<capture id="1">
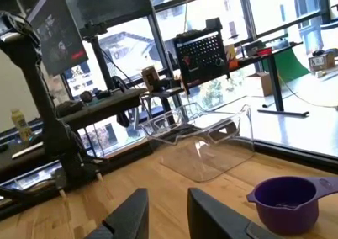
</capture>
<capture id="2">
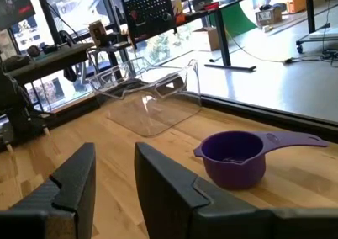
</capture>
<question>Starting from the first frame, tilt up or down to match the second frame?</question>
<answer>down</answer>
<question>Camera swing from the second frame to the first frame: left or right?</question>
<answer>left</answer>
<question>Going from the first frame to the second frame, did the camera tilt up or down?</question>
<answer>down</answer>
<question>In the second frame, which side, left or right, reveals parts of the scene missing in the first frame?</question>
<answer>right</answer>
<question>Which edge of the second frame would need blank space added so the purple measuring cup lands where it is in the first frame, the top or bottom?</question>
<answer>top</answer>
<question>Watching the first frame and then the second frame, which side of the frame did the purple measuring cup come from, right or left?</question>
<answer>right</answer>
